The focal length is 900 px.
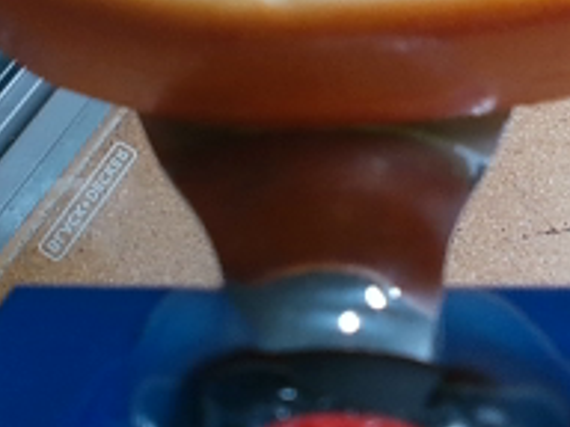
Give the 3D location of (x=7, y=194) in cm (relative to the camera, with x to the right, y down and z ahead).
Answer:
(-11.5, -0.8, 37.0)

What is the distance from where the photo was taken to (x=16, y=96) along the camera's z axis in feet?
1.182

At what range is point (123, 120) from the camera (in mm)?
410

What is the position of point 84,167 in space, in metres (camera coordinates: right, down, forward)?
(-0.089, -0.020, 0.399)

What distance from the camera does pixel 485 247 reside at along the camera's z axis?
18.18 inches

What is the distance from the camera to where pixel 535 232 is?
468 mm

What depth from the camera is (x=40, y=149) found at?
14.94 inches

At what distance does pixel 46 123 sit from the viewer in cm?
38.3

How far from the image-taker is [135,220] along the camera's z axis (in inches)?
15.55

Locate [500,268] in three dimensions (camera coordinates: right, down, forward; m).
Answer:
(0.106, 0.027, 0.459)

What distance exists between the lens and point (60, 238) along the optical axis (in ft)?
1.268

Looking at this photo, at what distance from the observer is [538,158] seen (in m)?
0.482
